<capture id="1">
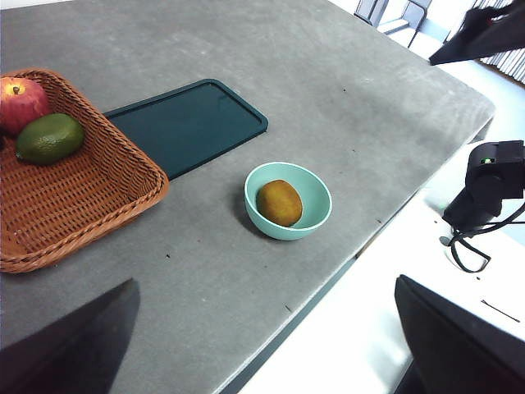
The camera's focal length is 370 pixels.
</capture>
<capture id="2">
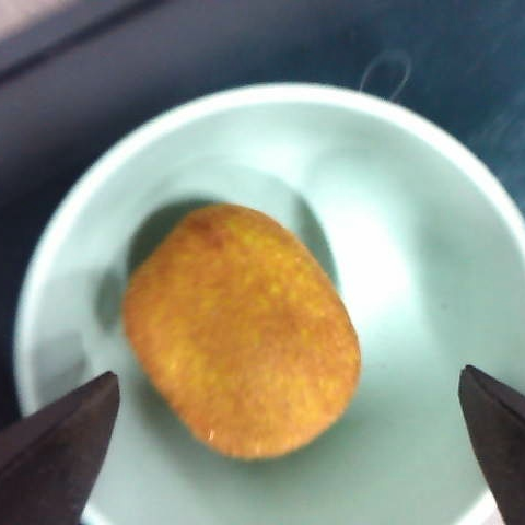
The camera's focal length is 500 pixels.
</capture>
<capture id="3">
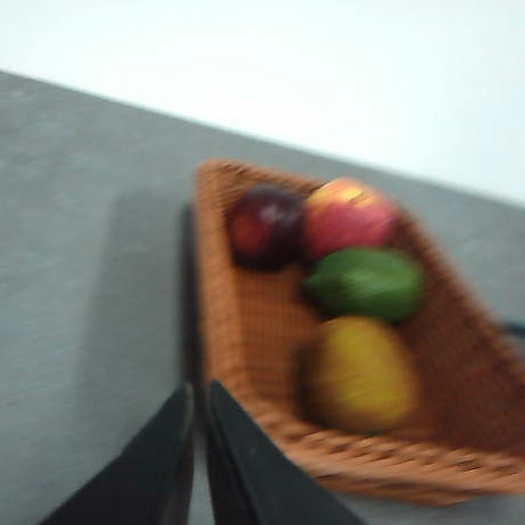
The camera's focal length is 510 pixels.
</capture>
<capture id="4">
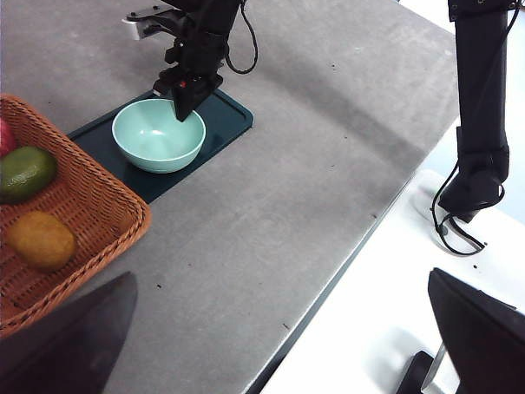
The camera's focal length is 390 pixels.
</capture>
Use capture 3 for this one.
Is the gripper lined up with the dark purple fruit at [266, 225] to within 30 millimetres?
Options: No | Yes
No
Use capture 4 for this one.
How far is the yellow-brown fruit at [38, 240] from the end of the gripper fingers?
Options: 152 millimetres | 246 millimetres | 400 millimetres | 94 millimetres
400 millimetres
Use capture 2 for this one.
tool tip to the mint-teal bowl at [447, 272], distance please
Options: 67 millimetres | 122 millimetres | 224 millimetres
67 millimetres
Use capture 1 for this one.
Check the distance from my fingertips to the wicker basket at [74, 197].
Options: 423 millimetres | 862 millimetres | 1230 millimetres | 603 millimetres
423 millimetres
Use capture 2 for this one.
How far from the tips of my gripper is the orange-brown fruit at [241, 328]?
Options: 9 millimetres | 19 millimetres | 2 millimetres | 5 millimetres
19 millimetres
